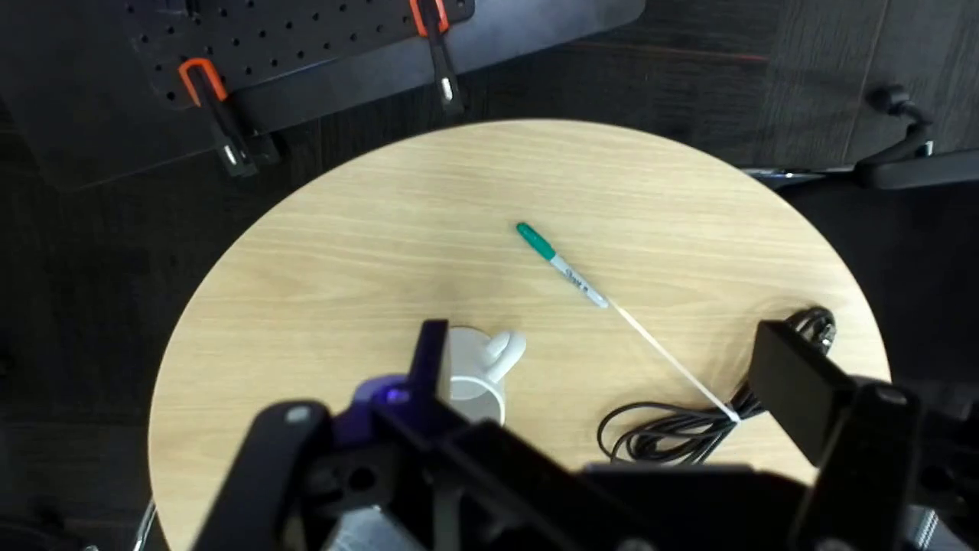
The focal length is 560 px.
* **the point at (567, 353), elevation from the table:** 0.0 cm
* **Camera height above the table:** 58.0 cm
